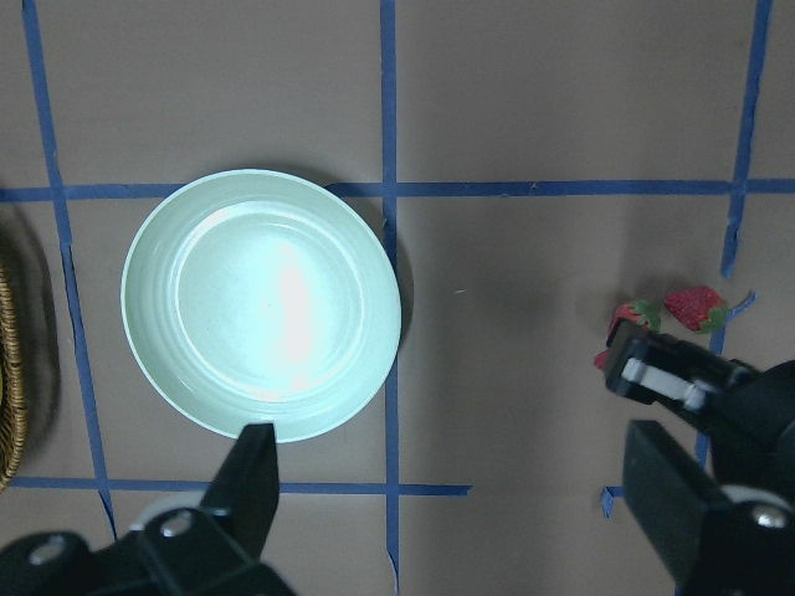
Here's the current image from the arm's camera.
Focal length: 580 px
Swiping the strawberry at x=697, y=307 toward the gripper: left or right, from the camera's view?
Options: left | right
left

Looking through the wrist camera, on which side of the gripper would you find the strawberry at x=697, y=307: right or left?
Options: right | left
right

